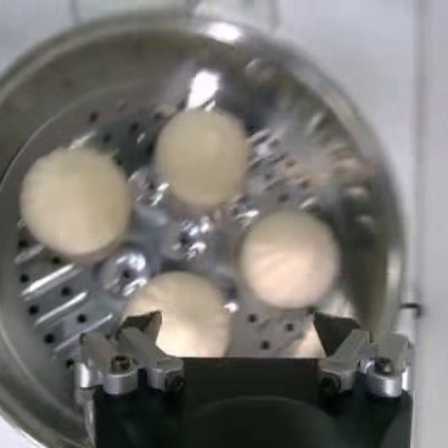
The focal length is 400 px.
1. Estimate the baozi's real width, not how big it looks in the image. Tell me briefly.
Roughly 3.0 inches.
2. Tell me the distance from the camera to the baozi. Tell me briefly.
Its depth is about 10.8 inches.
